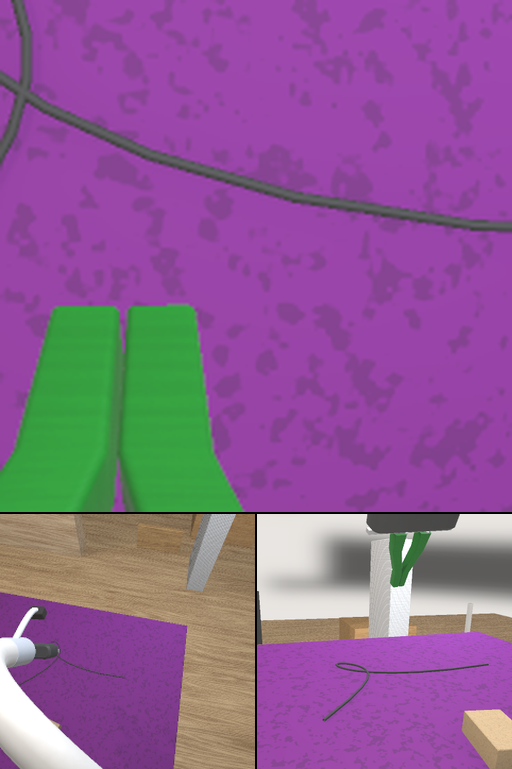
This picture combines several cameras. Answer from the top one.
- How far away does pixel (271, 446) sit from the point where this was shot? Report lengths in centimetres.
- The camera is separated from pixel (271, 446) by 30.4 centimetres.
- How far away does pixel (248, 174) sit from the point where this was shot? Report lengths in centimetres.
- The camera is separated from pixel (248, 174) by 29.1 centimetres.
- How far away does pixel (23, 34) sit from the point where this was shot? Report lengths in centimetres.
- The camera is separated from pixel (23, 34) by 26.6 centimetres.
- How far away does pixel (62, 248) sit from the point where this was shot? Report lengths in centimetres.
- The camera is separated from pixel (62, 248) by 28.1 centimetres.
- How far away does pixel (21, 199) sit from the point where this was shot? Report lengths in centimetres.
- The camera is separated from pixel (21, 199) by 27.6 centimetres.
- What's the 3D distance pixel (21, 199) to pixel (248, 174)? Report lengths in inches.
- Pixel (21, 199) and pixel (248, 174) are 3.1 inches apart.
